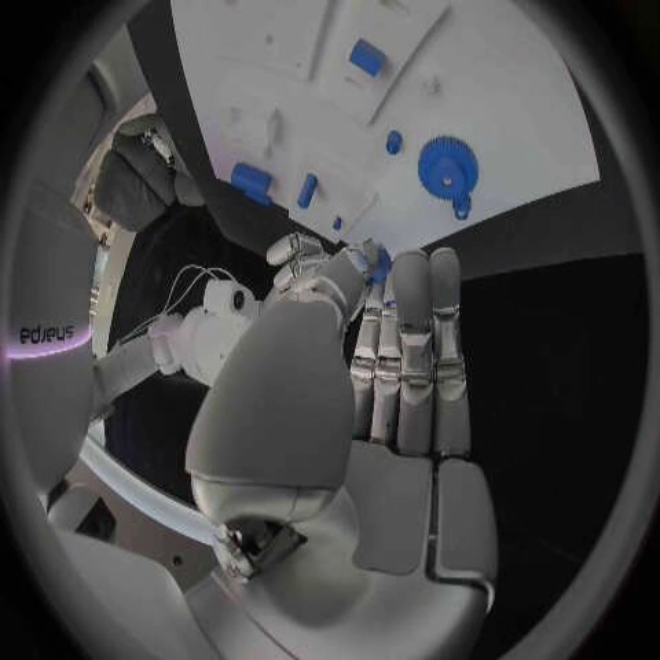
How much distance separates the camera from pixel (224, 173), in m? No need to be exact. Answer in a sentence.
The picture puts pixel (224, 173) at a depth of 0.25 metres.
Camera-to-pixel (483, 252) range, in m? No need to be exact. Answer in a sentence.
Pixel (483, 252) appears at a camera distance of 0.21 metres.
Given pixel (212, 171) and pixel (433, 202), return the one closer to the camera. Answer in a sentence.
Of pixel (212, 171) and pixel (433, 202), nearest the camera position is pixel (433, 202).
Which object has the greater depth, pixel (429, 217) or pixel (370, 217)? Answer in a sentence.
Between pixel (370, 217) and pixel (429, 217), the one that lies farther from the camera is pixel (370, 217).
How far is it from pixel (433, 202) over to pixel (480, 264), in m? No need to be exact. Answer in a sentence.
The distance from pixel (433, 202) to pixel (480, 264) is 0.13 metres.
